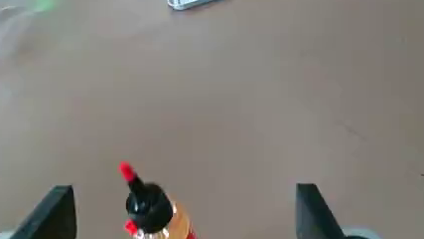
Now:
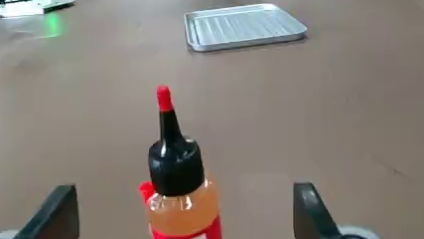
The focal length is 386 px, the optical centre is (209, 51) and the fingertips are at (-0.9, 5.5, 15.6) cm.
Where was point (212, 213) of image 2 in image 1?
[184, 235]
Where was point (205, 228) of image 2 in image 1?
out of view
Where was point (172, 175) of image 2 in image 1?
[146, 222]
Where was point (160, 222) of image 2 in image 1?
out of view
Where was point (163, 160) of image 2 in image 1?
[137, 214]
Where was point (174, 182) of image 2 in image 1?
[149, 225]
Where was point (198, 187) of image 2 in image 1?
[169, 222]
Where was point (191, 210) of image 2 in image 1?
[168, 238]
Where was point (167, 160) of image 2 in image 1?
[141, 213]
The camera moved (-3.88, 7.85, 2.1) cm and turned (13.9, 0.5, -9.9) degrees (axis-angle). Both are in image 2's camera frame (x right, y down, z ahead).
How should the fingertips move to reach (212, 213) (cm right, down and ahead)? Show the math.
Same point in image 1: (184, 235)
Lens distortion: small
Corrected for the turn = (184, 235) rotated by (-13.9, -0.5, 9.9) degrees = (131, 358)
Parallax in y = 358 - 213 = 145 px
Pixels from centre = 358 - 51 = 307 px
Depth = (focal length × move down - pixels from centre × move ahead) / parallax = (386 × 7.85 - 307 × 2.1) / 145 = (3030.1 - 644.7) / 145 = 2385.4 / 145 = 16.5 cm
Right of the camera = (x - centre x) × depth / focal length = (212 - 209) × 16.5 / 386 = 0.1 cm
Down from the camera = (y - centre y) × depth / focal length = (213 - 51) × 16.5 / 386 = 6.9 cm
From the fingertips = (right, down, depth) - fingertips = (0.1, 6.9, 16.5) - (-0.9, 5.5, 15.6) = (1.0, 1.4, 0.9) cm
Is that point where the fingertips would close? maybe
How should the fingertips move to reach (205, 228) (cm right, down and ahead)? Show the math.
Same point in image 1: out of view, so can't triangulate
Depth by eye ≈ 15.9 cm
Right of the camera = (x - centre x) × depth / focal length = (205 - 209) × 15.9 / 386 = -0.2 cm
Down from the camera = (y - centre y) × depth / focal length = (228 - 51) × 15.9 / 386 = 7.3 cm
From the fingertips = (right, down, depth) - fingertips = (-0.2, 7.3, 15.9) - (-0.9, 5.5, 15.6) = (0.7, 1.8, 0.3) cm
Is that point where the fingertips would close? no
